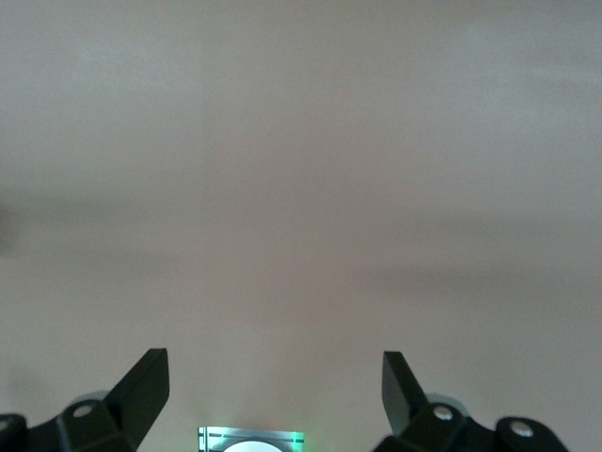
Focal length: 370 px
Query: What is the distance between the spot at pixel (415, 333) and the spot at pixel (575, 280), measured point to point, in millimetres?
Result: About 264 millimetres
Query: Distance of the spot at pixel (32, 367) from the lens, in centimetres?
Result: About 63.7 centimetres
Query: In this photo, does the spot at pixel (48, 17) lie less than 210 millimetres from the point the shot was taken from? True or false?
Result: False
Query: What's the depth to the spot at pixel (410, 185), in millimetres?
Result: About 537 millimetres
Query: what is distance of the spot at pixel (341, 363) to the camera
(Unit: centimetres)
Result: About 62.3 centimetres
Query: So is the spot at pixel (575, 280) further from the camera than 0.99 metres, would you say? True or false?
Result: False
